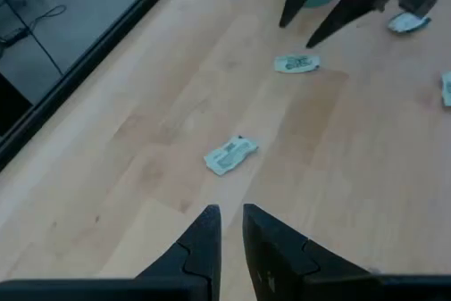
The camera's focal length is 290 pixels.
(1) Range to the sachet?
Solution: 33.0 centimetres.
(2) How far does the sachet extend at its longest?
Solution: 6.0 centimetres.
